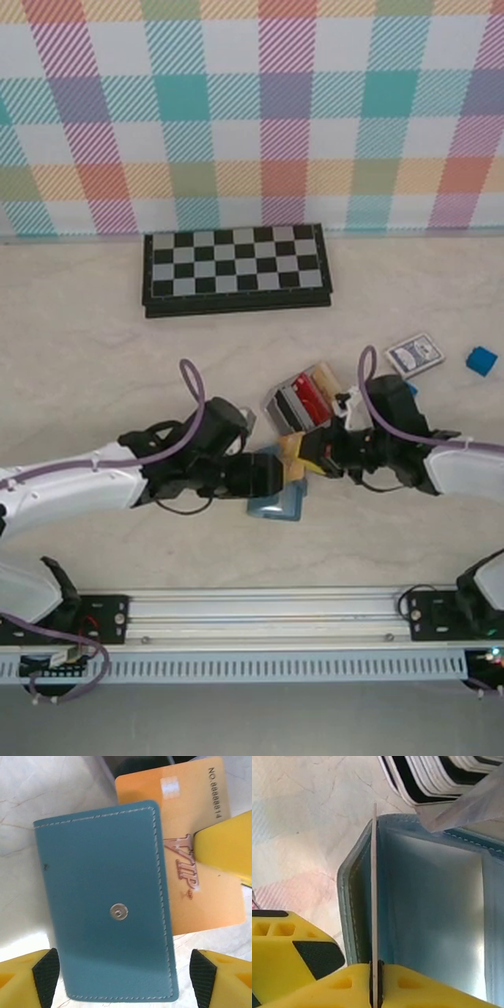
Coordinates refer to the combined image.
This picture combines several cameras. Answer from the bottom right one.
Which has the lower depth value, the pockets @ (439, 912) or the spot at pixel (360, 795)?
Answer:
the pockets @ (439, 912)
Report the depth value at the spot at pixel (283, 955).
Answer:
about 18.0 centimetres
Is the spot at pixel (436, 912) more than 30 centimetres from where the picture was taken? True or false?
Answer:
false
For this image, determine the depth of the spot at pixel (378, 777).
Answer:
about 17.3 centimetres
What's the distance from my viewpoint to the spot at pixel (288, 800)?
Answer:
about 30.8 centimetres
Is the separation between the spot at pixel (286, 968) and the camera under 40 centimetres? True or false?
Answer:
true
